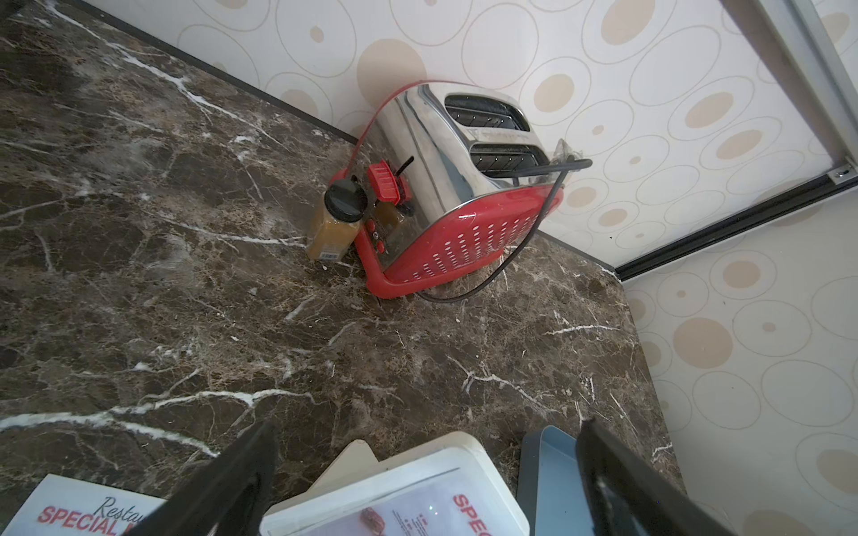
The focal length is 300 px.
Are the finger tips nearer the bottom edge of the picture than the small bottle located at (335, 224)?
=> Yes.
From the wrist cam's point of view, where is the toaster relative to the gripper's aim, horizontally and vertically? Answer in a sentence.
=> The sideways and vertical offset from the gripper's axis to the toaster is 0.023 m to the right and 0.062 m up.
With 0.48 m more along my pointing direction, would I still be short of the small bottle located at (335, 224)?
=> no
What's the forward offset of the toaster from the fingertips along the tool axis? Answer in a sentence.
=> In the gripper's forward direction, the gap from the tips to the toaster measures 0.256 m.
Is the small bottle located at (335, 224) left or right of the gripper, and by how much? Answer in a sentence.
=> Centering the tool tip on the small bottle located at (335, 224) calls for a sideways translation of 0.093 m to the left.
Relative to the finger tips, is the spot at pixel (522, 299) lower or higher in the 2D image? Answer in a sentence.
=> In the 2D image, the spot at pixel (522, 299) appears higher than the finger tips.
